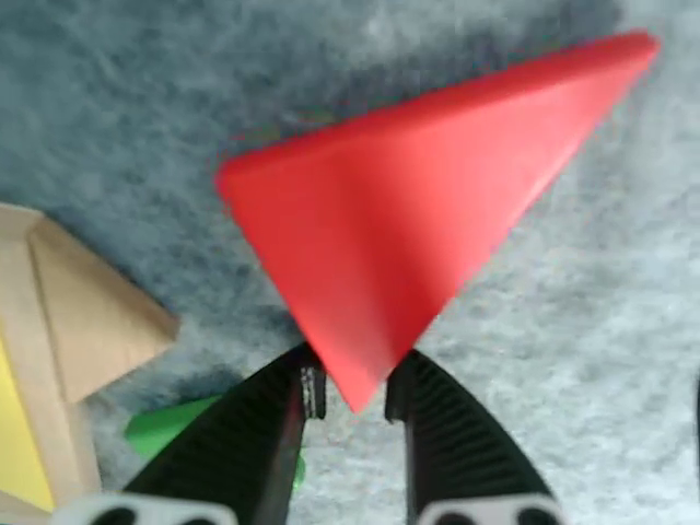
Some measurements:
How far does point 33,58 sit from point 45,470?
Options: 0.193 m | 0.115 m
0.115 m
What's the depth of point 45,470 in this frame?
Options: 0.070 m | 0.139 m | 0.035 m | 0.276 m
0.139 m
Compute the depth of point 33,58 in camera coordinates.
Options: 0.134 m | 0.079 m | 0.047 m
0.079 m
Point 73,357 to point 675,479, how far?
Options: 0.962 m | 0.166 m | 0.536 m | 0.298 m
0.166 m
